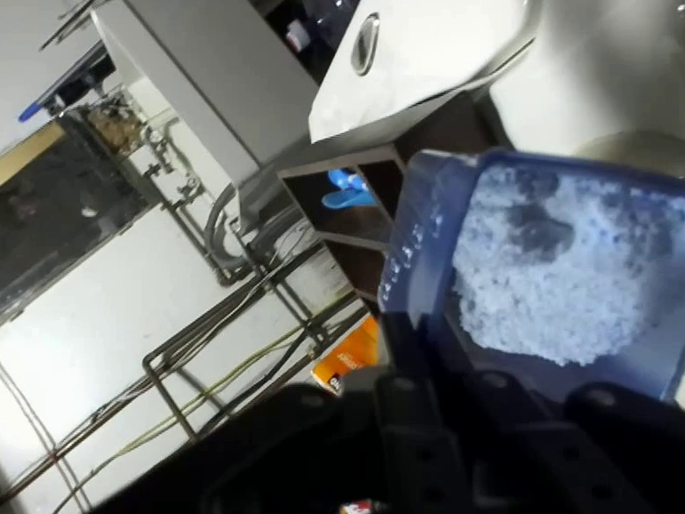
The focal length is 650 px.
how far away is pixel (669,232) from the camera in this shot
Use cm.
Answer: 15.2 centimetres
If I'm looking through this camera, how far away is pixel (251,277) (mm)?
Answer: 2627 millimetres
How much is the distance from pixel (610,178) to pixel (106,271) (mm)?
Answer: 2743 millimetres
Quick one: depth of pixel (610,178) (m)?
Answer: 0.153 metres
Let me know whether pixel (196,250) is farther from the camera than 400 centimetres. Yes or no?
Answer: no
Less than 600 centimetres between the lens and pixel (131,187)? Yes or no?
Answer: yes
